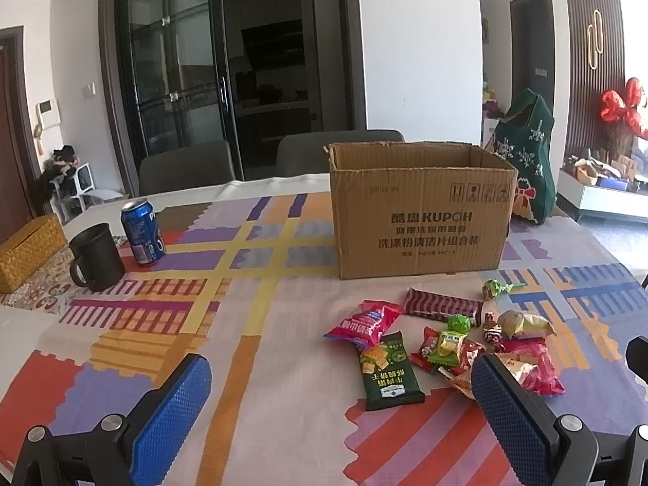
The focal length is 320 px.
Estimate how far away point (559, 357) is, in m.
0.271
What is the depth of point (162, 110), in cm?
151.3
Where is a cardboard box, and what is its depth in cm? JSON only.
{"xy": [417, 208], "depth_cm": 35.5}
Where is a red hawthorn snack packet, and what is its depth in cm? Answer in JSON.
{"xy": [363, 328], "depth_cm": 30.3}
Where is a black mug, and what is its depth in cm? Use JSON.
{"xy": [97, 258], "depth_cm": 40.9}
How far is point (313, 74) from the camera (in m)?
1.515
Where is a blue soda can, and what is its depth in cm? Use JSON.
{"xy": [140, 224], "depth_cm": 44.5}
